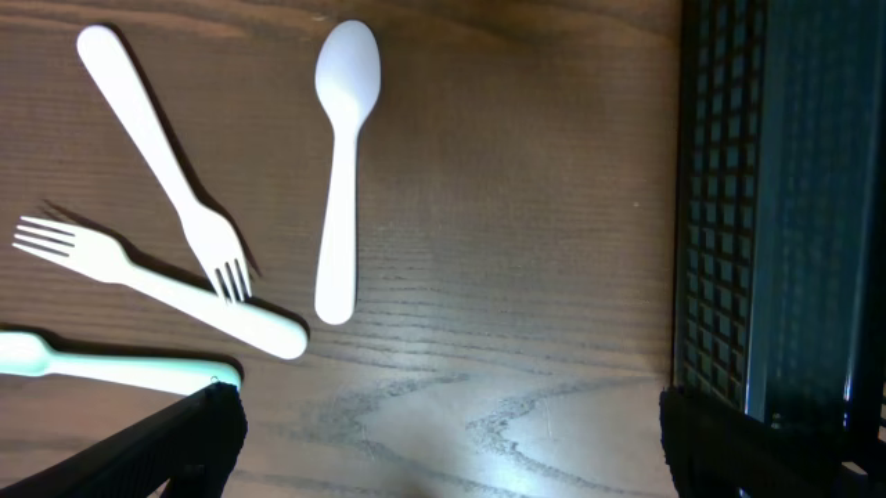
In gripper coordinates, the offset from the fingertips to the spoon located at (349, 64) is 0.049 meters left, 0.057 meters up and 0.176 meters forward.
Going by the hand-eye camera, the hand must shift toward the pale handle located at (105, 60) up.
The white plastic utensil located at (211, 234) lies ahead of the gripper tips, along the gripper axis, by 0.150 meters.
With the gripper as reference, the pale handle located at (105, 60) sits to the left.
The approach depth from the fingertips to the pale handle located at (105, 60) is about 0.178 meters.
